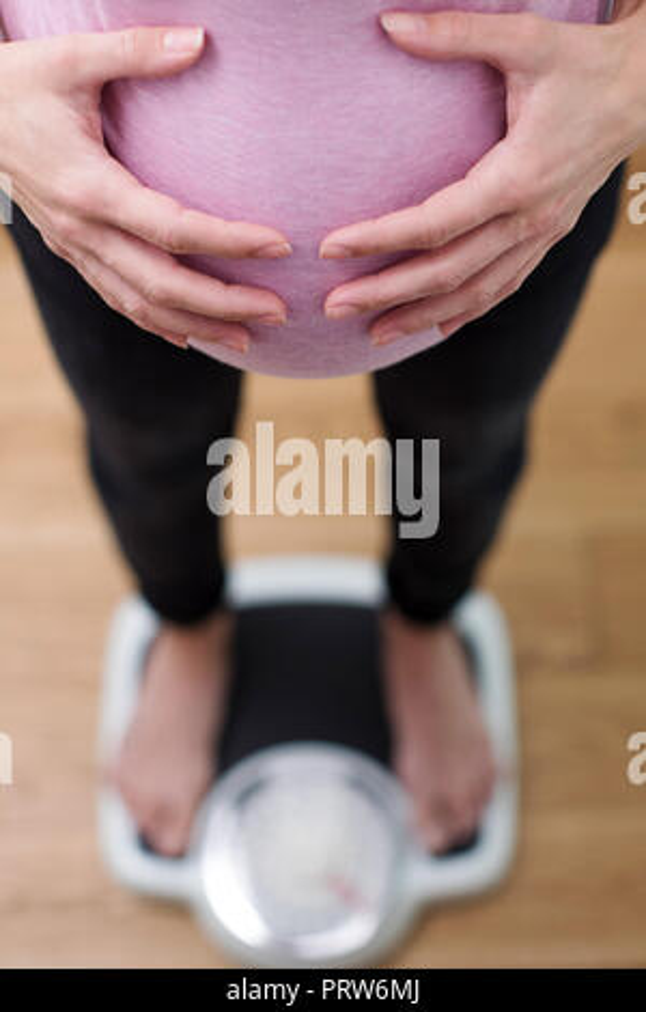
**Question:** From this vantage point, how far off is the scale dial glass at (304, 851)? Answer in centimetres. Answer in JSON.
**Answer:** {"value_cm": 125.1}

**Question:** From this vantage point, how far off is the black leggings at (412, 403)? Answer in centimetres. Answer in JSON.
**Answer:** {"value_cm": 103.8}

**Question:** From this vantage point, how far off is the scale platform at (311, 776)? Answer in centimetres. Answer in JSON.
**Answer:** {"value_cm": 127.9}

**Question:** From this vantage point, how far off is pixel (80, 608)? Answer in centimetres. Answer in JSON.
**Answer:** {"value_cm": 136.7}

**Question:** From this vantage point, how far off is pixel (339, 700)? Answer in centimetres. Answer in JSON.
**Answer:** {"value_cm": 131.4}

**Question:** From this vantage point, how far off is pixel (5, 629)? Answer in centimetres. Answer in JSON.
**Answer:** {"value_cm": 135.4}

